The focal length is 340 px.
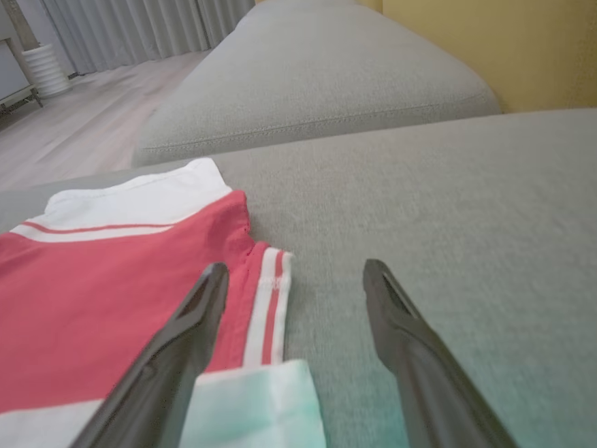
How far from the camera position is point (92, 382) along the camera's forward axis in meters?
0.118

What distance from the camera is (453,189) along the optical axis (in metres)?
0.201

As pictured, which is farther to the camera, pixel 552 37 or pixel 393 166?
pixel 552 37

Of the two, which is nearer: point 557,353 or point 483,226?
point 557,353

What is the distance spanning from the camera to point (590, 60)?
37.2 centimetres

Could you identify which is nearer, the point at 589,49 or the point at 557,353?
the point at 557,353

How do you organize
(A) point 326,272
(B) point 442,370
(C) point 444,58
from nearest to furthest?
1. (B) point 442,370
2. (A) point 326,272
3. (C) point 444,58

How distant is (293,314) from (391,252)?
0.058m

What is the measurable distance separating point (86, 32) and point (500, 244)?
411.4 centimetres

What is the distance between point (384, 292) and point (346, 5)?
1.330 metres

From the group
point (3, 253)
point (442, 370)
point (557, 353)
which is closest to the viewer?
point (442, 370)

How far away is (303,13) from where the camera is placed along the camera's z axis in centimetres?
113.6

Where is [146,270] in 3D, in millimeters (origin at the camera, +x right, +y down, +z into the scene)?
(-74, 23, 160)

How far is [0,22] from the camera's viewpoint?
2538 millimetres

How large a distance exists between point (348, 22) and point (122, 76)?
275.5 centimetres

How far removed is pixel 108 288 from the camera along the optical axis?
6.11 inches

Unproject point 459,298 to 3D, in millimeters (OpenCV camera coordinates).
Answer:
(66, 31, 137)

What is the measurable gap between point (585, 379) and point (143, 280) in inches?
6.98

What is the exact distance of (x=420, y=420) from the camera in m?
0.063

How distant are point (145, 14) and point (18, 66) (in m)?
1.256

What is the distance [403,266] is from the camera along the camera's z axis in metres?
0.155

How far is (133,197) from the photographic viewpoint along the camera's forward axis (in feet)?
0.779

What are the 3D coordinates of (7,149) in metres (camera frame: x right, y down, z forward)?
(-1.596, -0.411, 1.788)
